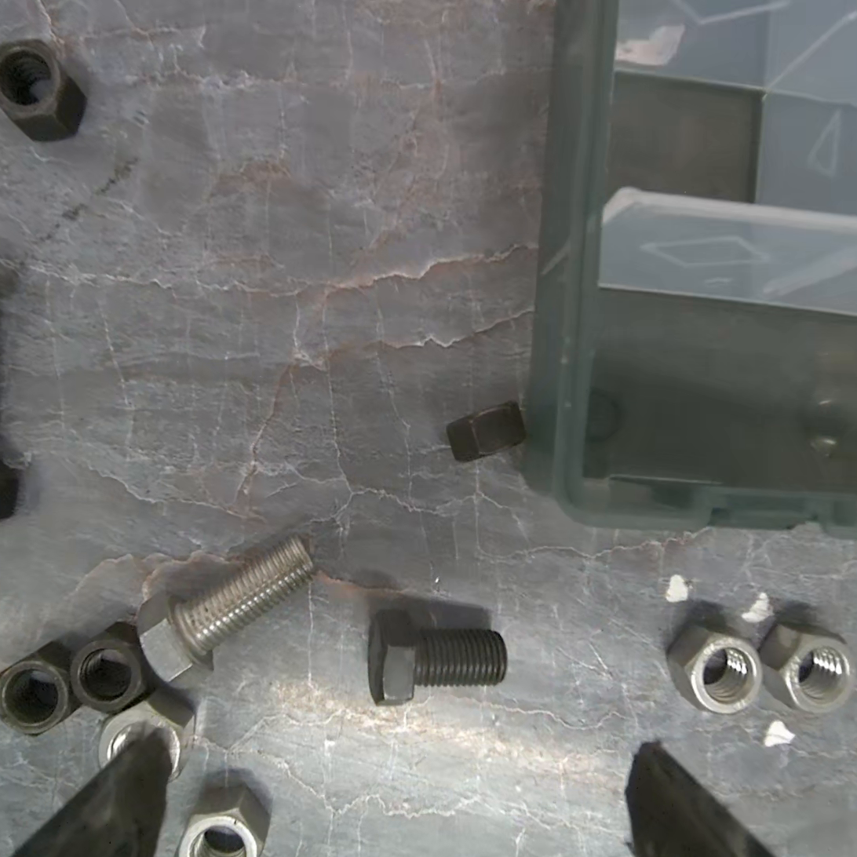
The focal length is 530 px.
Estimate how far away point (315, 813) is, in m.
0.169
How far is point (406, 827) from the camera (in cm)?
17.2
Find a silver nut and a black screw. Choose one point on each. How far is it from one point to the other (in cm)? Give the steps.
Silver nut: pixel (224, 835), depth ~ 16.6 cm
Black screw: pixel (413, 655), depth ~ 14.7 cm
Difference across the image ~ 8.4 cm
Depth difference = 16.6 - 14.7 = 1.9 cm
Distance = sqrt(difference across the image**2 + depth difference**2) = sqrt(8.4**2 + 1.9**2) = 8.6 cm
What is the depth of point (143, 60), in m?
0.161
